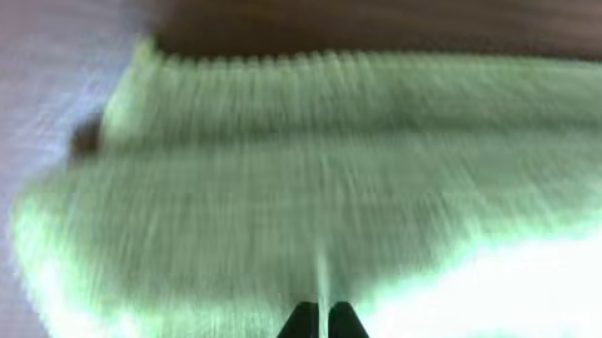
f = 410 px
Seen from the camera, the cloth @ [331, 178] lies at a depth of 8.8 centimeters.
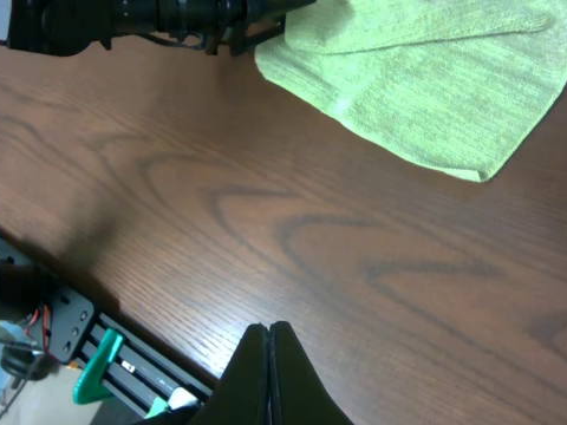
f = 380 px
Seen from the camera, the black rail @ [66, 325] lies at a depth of 40.7 centimeters.
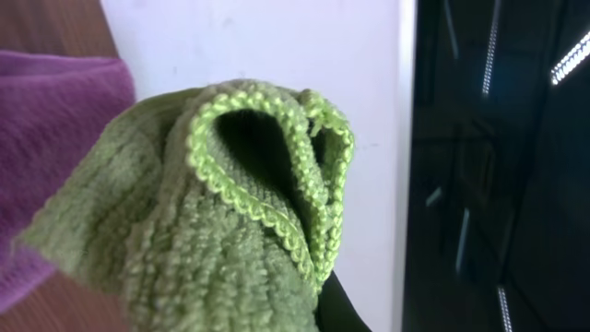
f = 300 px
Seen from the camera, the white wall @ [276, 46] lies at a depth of 37.9 centimeters.
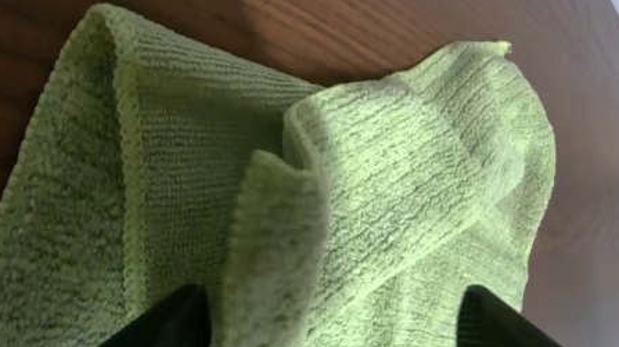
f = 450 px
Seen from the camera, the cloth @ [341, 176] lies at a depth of 14.6 centimeters.
